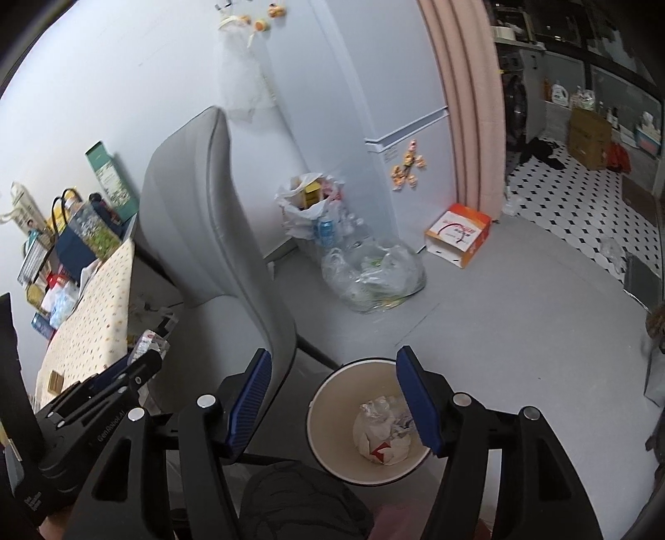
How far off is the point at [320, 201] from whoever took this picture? 1098 mm.
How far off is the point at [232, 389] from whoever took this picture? 85 mm.
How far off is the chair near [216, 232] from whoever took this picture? 335 mm.
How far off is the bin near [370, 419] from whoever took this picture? 594 mm.
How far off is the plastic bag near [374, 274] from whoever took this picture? 893 mm.
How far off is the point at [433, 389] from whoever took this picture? 84 mm.
